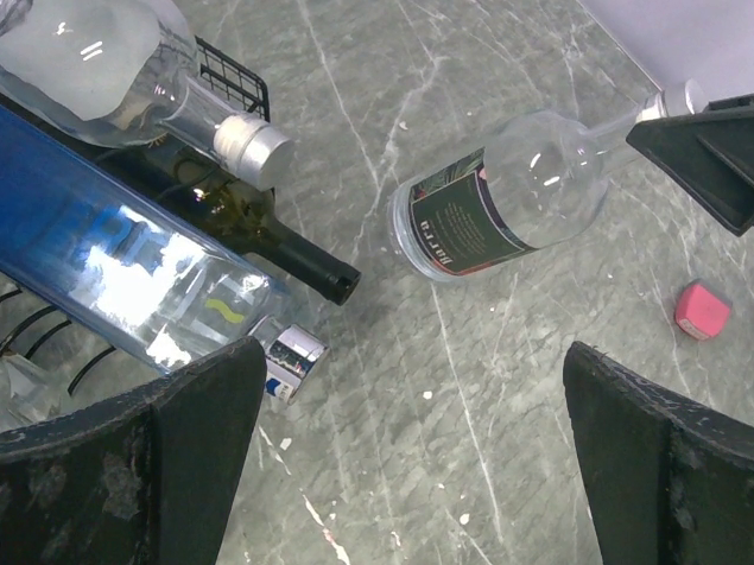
> Let me check the distance from the dark label at (461, 224) to the small pink block at (704, 311). In centimetres, please.
29.5
> What would you say the width of the small pink block is? In centimetres, please.
5.1
> Camera-to-blue bottle range? In centimetres, please.
21.9
